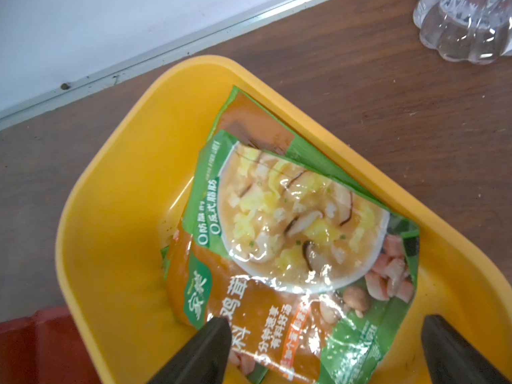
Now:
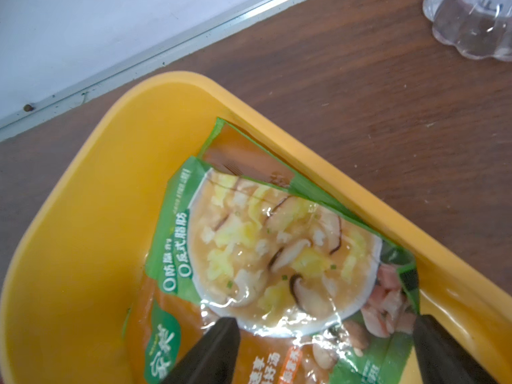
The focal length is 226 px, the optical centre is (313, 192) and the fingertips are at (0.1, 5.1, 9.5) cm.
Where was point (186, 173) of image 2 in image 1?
[216, 144]
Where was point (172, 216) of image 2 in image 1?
[205, 182]
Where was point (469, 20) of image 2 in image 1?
[448, 29]
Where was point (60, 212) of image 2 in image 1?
[100, 175]
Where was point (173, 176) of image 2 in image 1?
[205, 147]
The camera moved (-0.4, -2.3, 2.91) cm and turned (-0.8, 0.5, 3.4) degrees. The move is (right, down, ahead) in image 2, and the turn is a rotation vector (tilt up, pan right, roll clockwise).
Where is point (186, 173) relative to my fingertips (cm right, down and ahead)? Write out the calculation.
Same point in image 1: (216, 144)
Lens distortion: small, but non-square pixels can throw off triangulation
Depth by eye ~ 11.4 cm
Right of the camera = (x - centre x) * depth / focal length = (186 - 313) * 11.4 / 226 = -6.4 cm
Down from the camera = (y - centre y) * depth / focal length = (173 - 192) * 11.4 / 226 = -1.0 cm
Offset = (right, down, depth) - fingertips = (-6.4, -1.0, 11.4) - (0.1, 5.1, 9.5) = (-6.5, -6.1, 1.9) cm
Between the fingers? no
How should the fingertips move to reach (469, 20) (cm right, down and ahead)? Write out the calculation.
Same point in image 1: (448, 29)
Lens distortion: small
Without the rotation = (448, 29) rotated by (0.8, -0.5, -3.4) degrees = (437, 17)
Disparity in x = 437 - 469 = -32 px
Pixels from centre = 437 - 313 = 124 px
Depth = (focal length * move right - pixels from centre * move ahead) / disparity = (226 * (-0.4) - 124 * 2.91) / (-32) = (-90.4 - 360.84) / (-32) = -451.24 / (-32) = 14.1 cm
Right of the camera ~ 9.8 cm
Down from the camera ~ -10.0 cm
Offset = (right, down, depth) - fingertips = (9.8, -10.0, 14.1) - (0.1, 5.1, 9.5) = (9.7, -15.1, 4.6) cm
Between the fingers? no
